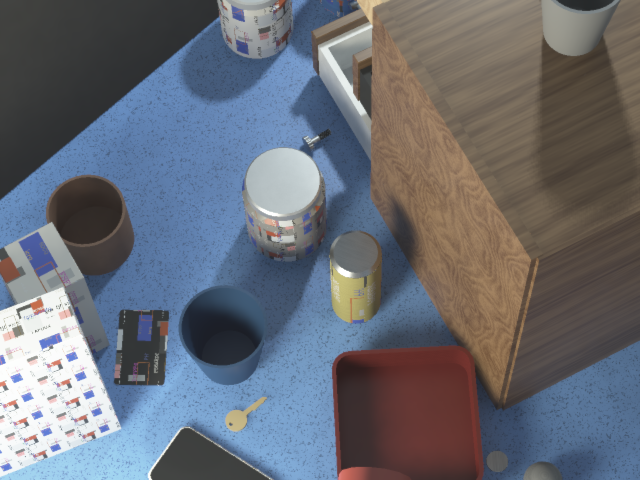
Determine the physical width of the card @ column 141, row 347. Around 5 cm
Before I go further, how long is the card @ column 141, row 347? Around 8 cm
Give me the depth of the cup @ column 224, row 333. Around 181 cm
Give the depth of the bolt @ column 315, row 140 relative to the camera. Around 190 cm
